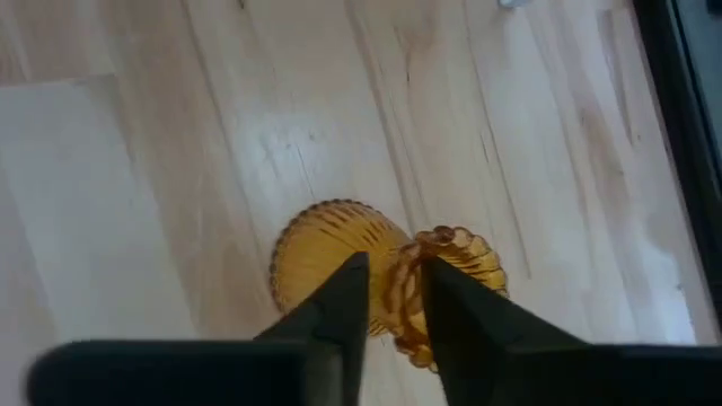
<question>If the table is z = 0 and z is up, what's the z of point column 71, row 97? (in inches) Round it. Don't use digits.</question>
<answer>Zero inches</answer>
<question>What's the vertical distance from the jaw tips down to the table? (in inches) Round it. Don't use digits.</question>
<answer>Three inches</answer>
